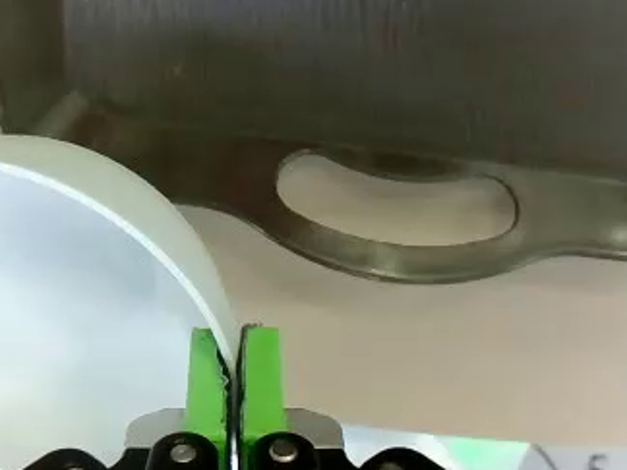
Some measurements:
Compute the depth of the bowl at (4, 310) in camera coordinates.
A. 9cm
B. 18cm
B
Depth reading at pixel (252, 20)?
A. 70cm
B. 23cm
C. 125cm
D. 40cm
B
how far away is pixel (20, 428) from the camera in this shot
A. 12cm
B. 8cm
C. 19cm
C
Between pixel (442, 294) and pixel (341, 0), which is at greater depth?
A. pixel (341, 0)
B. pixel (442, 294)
B
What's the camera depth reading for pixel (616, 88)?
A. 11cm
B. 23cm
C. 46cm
B
